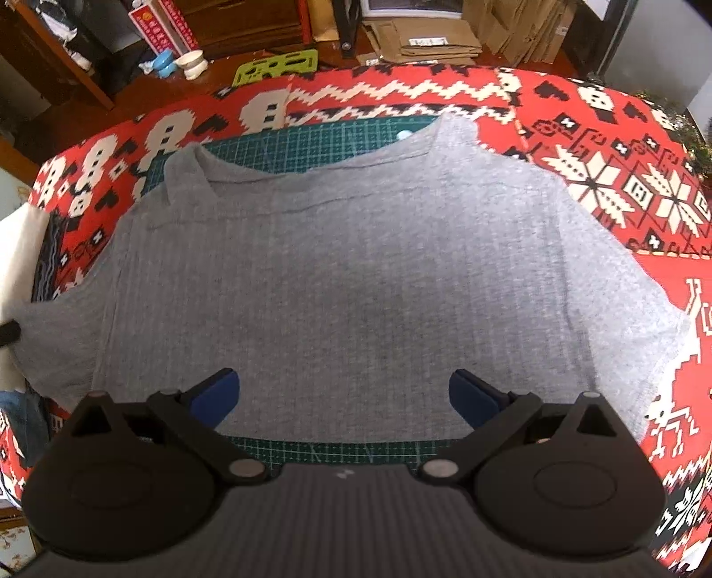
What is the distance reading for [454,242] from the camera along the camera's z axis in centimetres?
21.9

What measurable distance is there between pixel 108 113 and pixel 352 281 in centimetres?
175.4

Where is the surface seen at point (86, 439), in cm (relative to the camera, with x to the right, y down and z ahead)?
(-5.6, 3.3, 5.1)

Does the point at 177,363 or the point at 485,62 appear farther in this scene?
the point at 485,62

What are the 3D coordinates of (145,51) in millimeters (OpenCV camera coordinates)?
(-1069, -1295, 1191)

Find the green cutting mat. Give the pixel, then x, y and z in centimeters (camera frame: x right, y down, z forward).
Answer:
(311, 147), at (-2.8, -12.6, 27.1)

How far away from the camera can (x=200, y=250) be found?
248 mm

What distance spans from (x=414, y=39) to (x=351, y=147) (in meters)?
0.999

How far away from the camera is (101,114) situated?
1.178 meters

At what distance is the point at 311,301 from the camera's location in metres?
0.224

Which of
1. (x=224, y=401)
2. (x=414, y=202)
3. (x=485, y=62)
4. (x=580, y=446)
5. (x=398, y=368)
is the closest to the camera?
(x=580, y=446)

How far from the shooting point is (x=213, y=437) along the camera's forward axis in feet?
0.213

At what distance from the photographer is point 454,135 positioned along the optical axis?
23.1cm

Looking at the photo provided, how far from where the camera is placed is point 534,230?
213 mm

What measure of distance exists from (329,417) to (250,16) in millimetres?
1353

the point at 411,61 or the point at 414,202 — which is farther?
the point at 411,61

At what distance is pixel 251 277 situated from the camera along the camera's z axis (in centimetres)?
23.4

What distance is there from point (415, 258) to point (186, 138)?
0.274m
